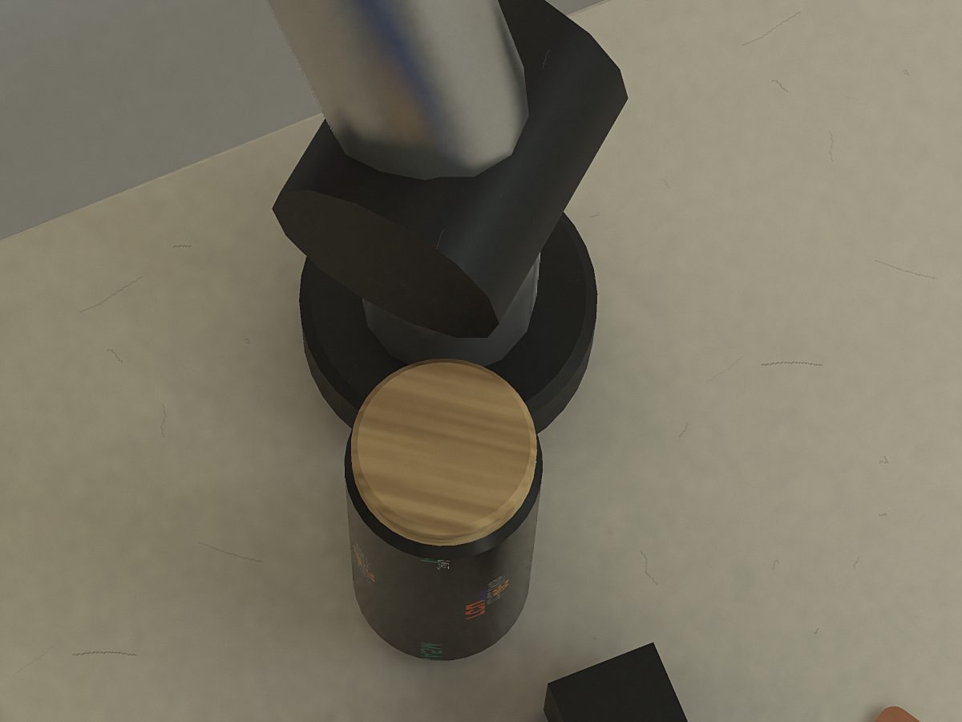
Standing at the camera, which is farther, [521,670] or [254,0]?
[254,0]

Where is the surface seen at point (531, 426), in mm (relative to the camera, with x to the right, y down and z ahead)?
(15, 20, 937)

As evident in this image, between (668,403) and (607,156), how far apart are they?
9.7 cm

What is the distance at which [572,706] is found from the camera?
40.13 inches

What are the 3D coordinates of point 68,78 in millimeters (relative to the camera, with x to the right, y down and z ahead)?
(-178, -122, 1338)

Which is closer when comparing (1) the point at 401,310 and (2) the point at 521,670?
(1) the point at 401,310

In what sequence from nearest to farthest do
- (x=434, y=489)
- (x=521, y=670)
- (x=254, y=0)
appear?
(x=434, y=489) → (x=521, y=670) → (x=254, y=0)

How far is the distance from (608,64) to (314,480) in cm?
21.4

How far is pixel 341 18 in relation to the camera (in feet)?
2.751

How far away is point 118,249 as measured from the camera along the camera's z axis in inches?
43.79

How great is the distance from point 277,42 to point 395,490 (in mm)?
505

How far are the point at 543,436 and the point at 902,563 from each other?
13.2cm

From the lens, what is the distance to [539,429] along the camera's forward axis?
108.4 centimetres

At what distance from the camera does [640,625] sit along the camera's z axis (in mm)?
1068

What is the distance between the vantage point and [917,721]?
1.055 m

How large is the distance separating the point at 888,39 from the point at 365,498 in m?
0.324

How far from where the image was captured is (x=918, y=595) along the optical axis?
107.4 cm

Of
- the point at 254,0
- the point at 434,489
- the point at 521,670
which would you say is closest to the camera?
the point at 434,489

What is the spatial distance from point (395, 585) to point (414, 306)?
90 mm

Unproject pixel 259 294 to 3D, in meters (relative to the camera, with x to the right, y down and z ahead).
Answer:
(-0.079, -0.024, 1.107)

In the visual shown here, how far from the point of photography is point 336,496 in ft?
3.551

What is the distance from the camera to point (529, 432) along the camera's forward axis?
3.066 feet

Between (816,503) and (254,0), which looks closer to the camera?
(816,503)
